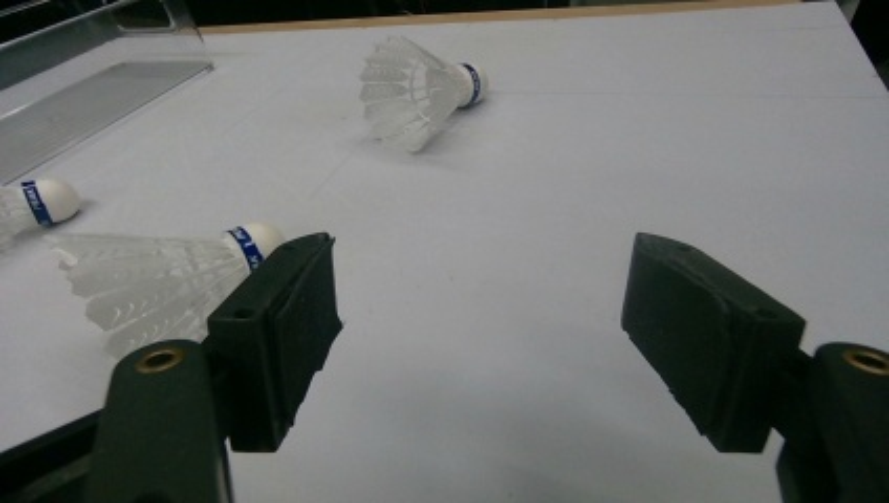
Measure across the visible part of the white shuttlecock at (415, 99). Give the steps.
Real span ~ 5.5 cm
Edge pixels: (398, 145), (433, 56)
Span in the image = sqrt((433 - 398)**2 + (145 - 56)**2) = 96 px
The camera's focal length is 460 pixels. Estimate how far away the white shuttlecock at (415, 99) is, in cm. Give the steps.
Depth = focal length * real span / span in the image = 460 * 5.5 / 96 = 26.4 cm
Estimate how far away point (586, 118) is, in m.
0.268
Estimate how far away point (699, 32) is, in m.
0.342
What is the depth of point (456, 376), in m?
0.153
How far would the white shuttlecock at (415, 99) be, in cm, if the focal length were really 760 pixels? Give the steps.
Depth = focal length * real span / span in the image = 760 * 5.5 / 96 = 43.5 cm
